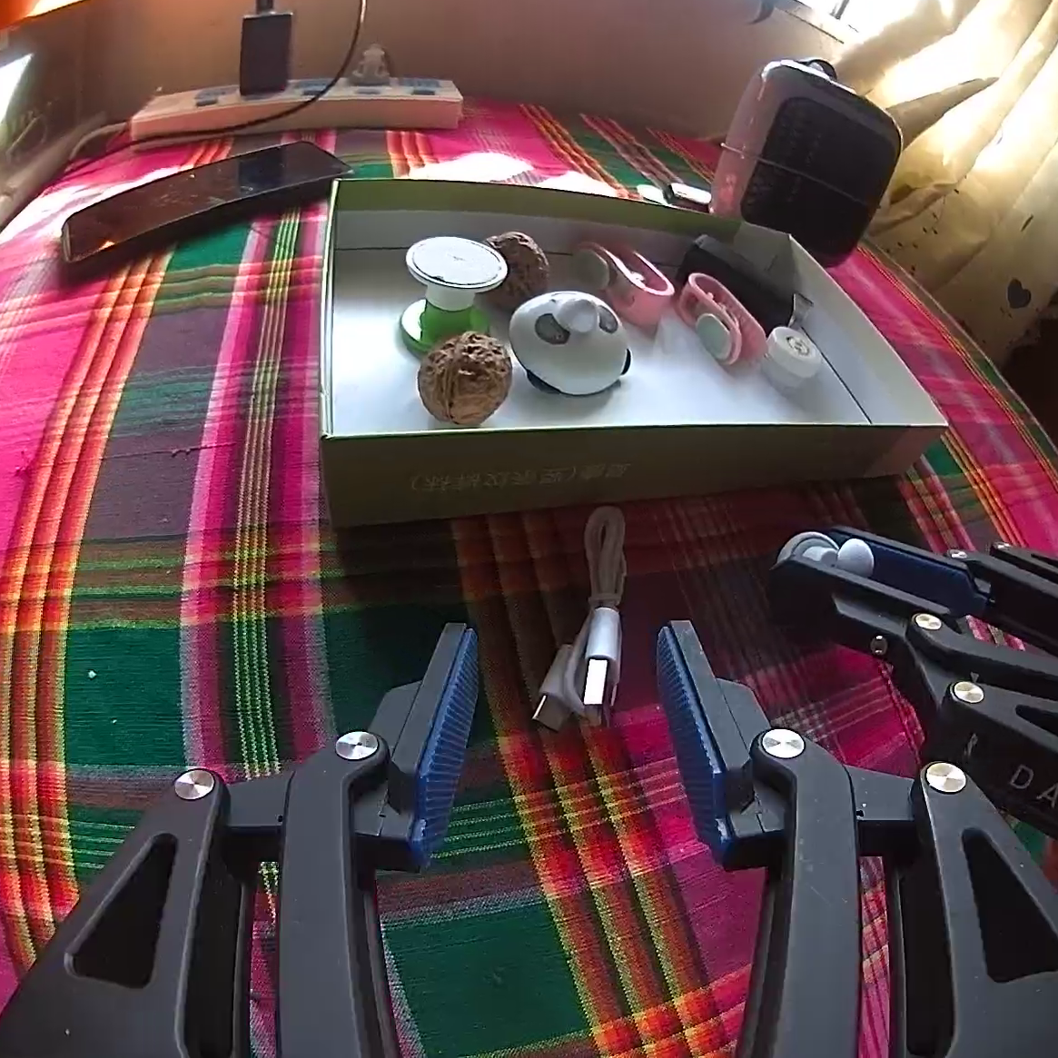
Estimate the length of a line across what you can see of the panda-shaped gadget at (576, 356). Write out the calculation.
Physical size ≈ 4.0 cm
Edge pixels: (545, 293), (595, 394)
Size in the image = √((595 - 545)² + (394 - 293)²) = 113 px
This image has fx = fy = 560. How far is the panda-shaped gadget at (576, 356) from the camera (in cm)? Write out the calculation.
Distance from the camera = focal length · physical size / size in the image = 560 · 4.0 / 113 = 19.8 cm
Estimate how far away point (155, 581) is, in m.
0.117
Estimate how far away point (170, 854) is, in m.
0.050
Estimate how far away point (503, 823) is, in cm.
11.0
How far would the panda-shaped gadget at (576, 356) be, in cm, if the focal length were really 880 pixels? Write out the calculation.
Distance from the camera = focal length · physical size / size in the image = 880 · 4.0 / 113 = 31.2 cm
